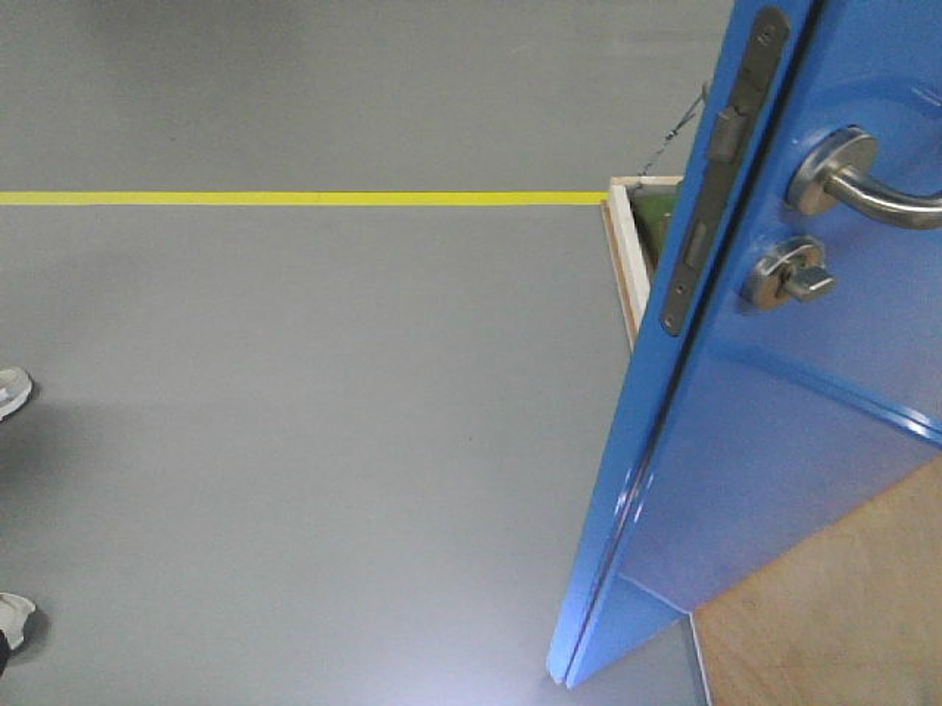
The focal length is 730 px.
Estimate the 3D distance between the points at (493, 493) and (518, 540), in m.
0.108
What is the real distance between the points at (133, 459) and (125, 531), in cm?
15.7
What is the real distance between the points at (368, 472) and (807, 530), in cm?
83.6
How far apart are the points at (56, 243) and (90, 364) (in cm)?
49.0
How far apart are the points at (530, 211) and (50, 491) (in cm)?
130.4
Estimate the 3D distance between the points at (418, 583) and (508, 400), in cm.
43.6
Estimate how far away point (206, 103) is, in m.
2.332
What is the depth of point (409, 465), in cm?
146.6
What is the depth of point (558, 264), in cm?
181.6
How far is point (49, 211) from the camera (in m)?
1.966
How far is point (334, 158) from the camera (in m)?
2.068
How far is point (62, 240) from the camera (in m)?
1.918
